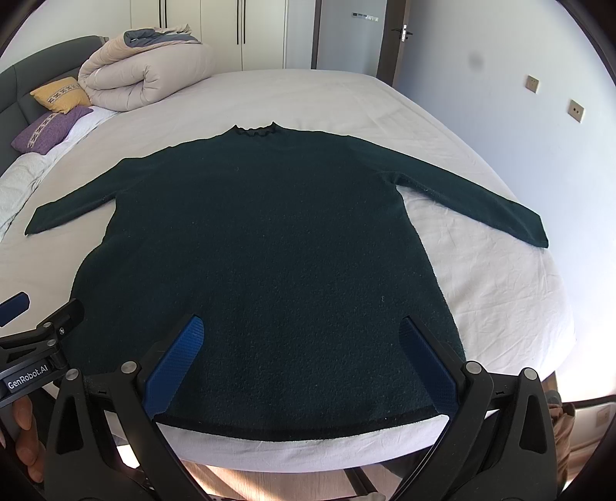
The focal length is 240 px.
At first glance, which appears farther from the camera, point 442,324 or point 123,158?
point 123,158

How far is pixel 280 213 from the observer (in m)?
0.360

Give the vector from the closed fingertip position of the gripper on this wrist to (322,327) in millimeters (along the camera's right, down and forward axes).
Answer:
(26, 47, 121)

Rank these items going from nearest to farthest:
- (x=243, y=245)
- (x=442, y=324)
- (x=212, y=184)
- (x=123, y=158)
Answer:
(x=442, y=324)
(x=243, y=245)
(x=212, y=184)
(x=123, y=158)

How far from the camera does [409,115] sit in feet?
2.578

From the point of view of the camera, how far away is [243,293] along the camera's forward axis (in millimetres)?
272

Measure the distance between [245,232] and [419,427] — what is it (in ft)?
1.079

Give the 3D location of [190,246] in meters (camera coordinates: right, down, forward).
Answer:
(-0.147, -0.006, 0.303)

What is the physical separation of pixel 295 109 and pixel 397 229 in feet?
2.242

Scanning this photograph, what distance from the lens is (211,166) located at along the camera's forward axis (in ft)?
1.485

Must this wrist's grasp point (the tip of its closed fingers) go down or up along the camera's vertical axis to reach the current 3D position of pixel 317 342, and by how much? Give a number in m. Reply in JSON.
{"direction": "down", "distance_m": 0.061}

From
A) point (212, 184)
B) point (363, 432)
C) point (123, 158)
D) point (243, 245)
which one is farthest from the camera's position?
point (123, 158)

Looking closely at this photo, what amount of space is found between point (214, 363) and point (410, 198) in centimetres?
41.9

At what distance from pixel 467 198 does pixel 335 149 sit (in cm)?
31.9

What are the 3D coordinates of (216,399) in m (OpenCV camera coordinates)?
(-0.081, 0.147, 0.192)

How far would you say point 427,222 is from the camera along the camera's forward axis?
0.365 meters

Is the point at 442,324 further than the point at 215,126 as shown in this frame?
No

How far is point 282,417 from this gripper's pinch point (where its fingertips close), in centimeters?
13.4

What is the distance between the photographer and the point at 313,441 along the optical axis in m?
0.170

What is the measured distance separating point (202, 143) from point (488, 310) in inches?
27.93

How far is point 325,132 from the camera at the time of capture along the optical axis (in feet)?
1.901

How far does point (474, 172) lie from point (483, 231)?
0.277 m

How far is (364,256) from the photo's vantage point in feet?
1.034

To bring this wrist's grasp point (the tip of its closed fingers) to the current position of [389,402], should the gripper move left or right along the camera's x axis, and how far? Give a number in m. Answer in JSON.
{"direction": "right", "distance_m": 0.091}

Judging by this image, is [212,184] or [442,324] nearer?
[442,324]

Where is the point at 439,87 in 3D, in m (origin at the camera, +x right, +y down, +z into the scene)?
(1.047, -1.202, 1.196)

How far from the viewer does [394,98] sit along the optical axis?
0.928 meters
